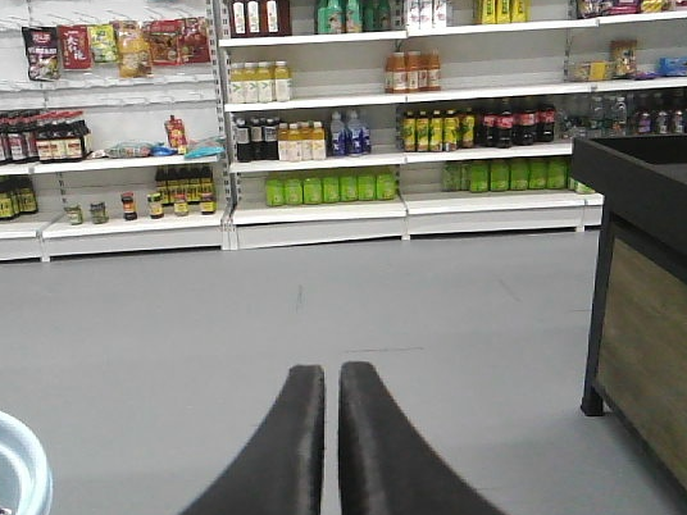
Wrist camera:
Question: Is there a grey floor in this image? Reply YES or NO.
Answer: YES

